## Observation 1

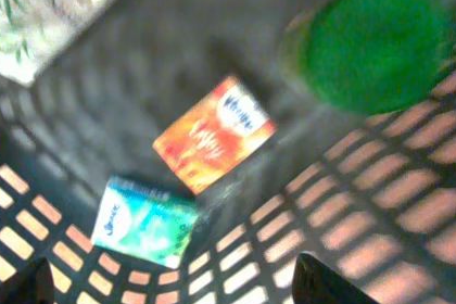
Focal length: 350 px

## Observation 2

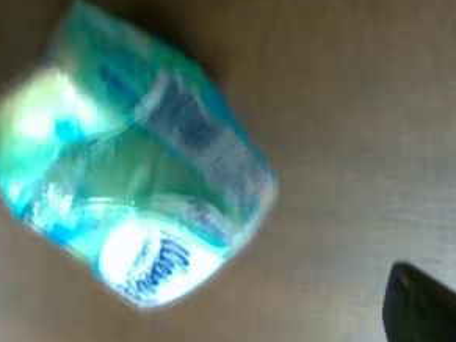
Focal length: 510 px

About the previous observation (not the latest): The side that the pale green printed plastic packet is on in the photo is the left.
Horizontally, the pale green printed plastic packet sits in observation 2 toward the left.
